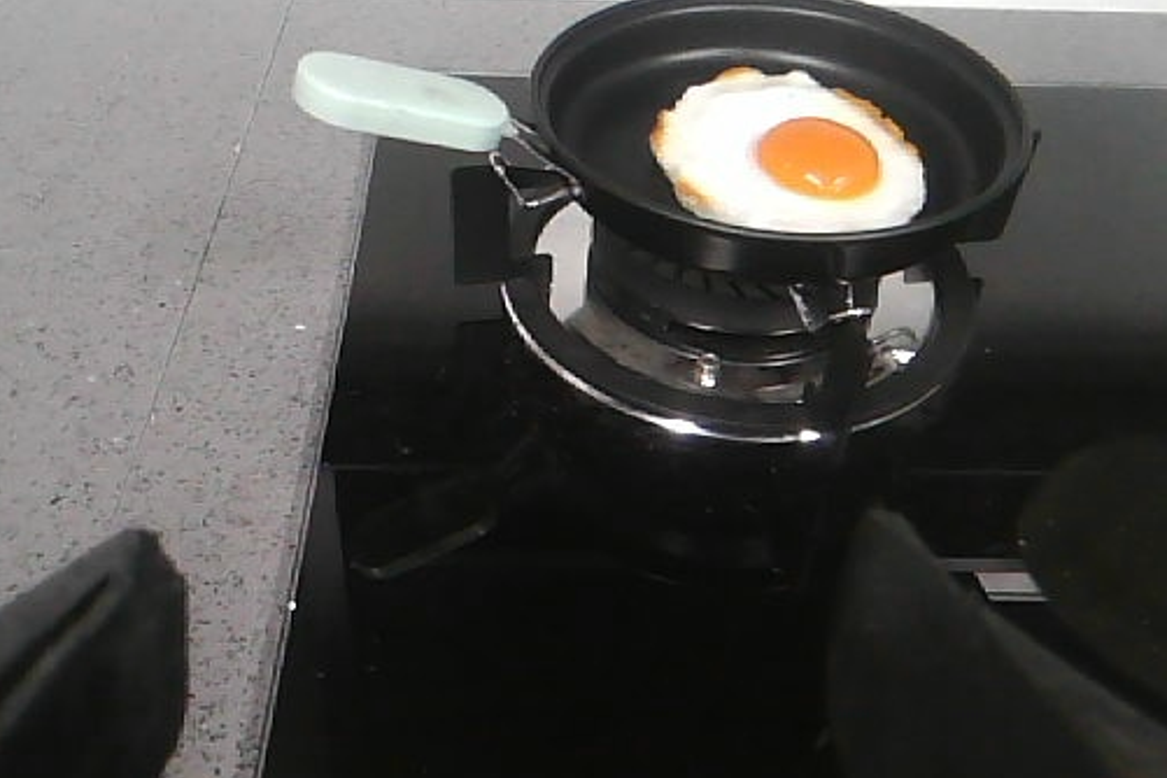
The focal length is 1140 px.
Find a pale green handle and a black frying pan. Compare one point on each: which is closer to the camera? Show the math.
Pale green handle: at (364, 94), depth: about 32.7 cm
Black frying pan: at (623, 64), depth: about 43.7 cm
Comparison: 32.7 < 43.7
Closer: pale green handle
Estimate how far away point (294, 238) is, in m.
0.472
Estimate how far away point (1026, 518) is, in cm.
36.3
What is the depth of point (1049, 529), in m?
0.359
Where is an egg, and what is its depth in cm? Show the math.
Location: (783, 152)
Opposite edges: (650, 144), (918, 157)
Apparent span = sqrt((918 - 650)^2 + (157 - 144)^2) = 268 px
Actual span: about 9.1 cm
Depth = focal length * actual span / apparent span = 1140 * 9.1 / 268 = 38.7 cm
